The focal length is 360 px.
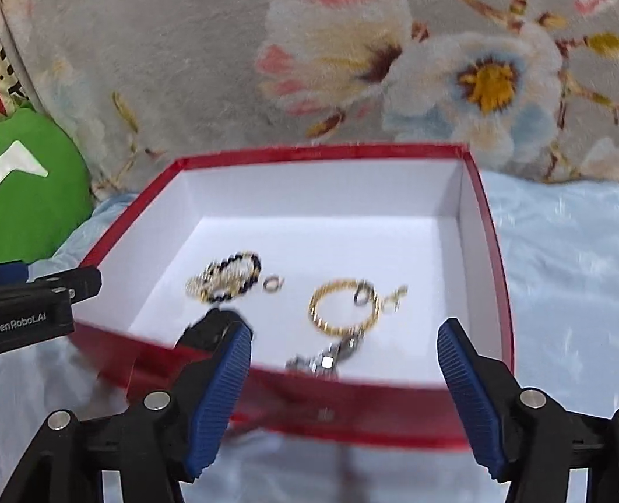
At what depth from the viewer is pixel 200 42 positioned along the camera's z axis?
356 mm

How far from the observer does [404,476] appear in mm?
191

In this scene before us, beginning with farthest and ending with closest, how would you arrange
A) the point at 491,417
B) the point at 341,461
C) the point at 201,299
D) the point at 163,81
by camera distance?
the point at 163,81 > the point at 201,299 > the point at 341,461 > the point at 491,417

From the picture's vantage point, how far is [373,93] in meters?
0.369

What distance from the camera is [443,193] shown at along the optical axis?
0.344 m

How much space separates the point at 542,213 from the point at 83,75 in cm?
63.0

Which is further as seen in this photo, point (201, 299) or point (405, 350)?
point (201, 299)

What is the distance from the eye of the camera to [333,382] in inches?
6.44

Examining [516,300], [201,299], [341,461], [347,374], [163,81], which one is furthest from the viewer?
[163,81]

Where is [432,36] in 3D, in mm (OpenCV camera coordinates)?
(121, -219, 305)

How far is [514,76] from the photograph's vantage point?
306 mm

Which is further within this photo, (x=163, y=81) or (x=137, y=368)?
(x=163, y=81)

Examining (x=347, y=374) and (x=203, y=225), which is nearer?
(x=347, y=374)

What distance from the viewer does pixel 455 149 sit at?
0.310 meters

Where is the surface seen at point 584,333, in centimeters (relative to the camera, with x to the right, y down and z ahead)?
(23.9, 7.6, 24.4)

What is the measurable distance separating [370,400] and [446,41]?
337 millimetres

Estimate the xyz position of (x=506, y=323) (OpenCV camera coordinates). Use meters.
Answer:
(0.101, 0.038, 0.165)

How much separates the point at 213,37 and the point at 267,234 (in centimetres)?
23.6

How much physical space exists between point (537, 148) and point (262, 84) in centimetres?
34.2

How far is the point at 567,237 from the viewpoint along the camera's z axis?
0.304 metres

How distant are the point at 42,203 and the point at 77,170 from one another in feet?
0.292

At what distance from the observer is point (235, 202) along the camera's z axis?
1.372 feet

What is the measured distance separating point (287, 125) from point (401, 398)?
35.1 cm
